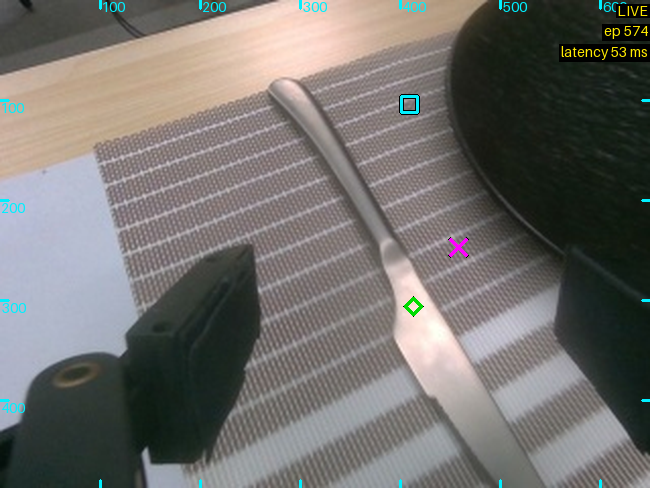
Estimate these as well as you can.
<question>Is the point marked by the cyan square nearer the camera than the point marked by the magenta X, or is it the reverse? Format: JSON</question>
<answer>{"estimate": "point marked by the magenta X"}</answer>
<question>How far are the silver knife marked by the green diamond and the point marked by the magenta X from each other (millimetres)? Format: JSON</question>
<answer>{"estimate_mm": 33}</answer>
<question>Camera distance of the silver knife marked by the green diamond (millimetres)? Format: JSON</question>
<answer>{"estimate_mm": 166}</answer>
